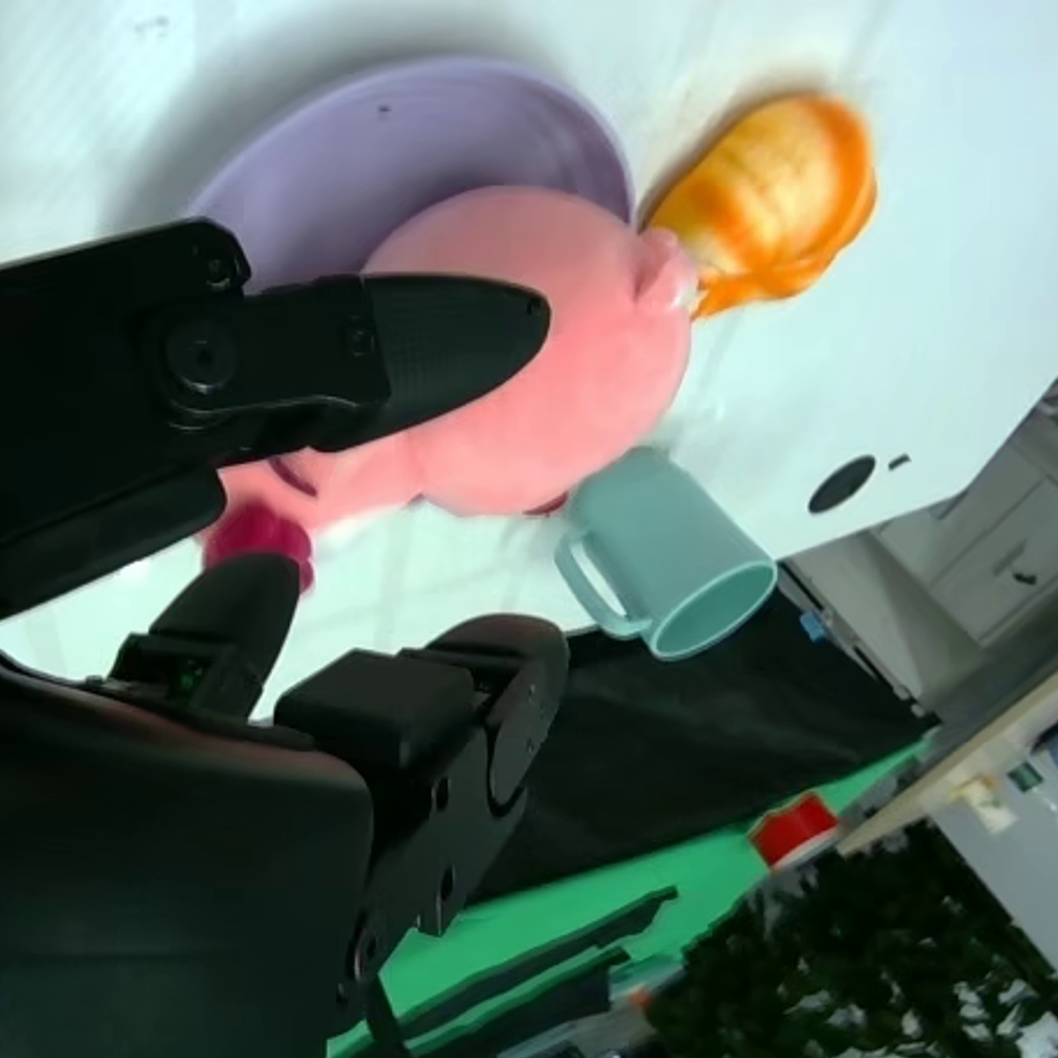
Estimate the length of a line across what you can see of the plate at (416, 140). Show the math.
True size ≈ 13.9 cm
Edge pixels: (190, 202), (607, 123)
Size in pixels = sqrt((607 - 190)^2 + (202 - 123)^2) = 424 px
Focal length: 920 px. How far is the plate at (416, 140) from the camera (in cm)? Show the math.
Depth = focal length * true size / size in pixels = 920 * 13.9 / 424 = 30.2 cm
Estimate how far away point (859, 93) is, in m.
0.38
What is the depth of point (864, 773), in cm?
97.4
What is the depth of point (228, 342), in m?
0.09
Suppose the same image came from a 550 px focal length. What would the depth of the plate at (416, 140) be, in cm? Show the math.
Depth = focal length * true size / size in pixels = 550 * 13.9 / 424 = 18.0 cm
